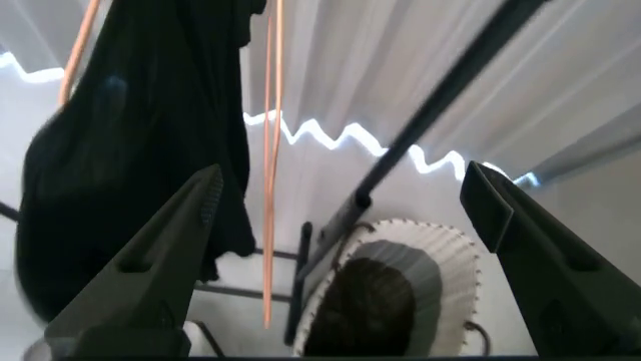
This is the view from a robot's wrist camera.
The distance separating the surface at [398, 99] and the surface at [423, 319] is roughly 69.6 centimetres.
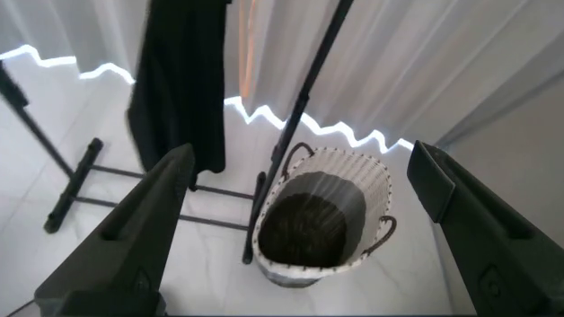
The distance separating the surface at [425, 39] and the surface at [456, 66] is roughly 19.8 centimetres.
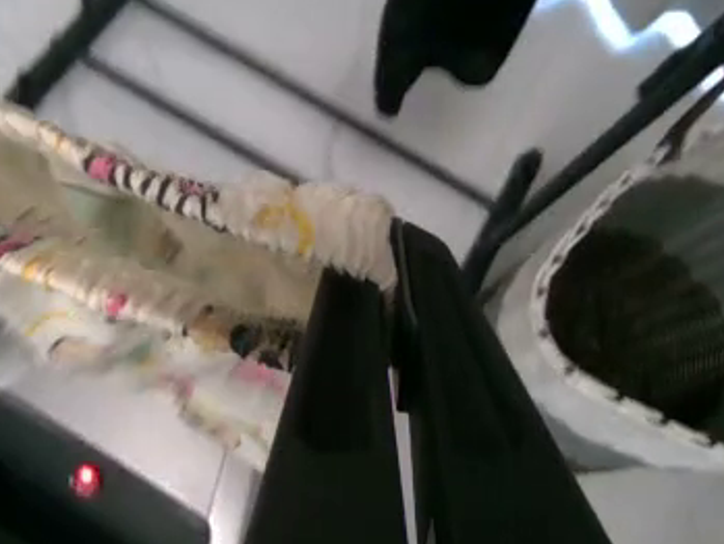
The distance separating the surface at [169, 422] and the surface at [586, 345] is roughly 66.0 centimetres.
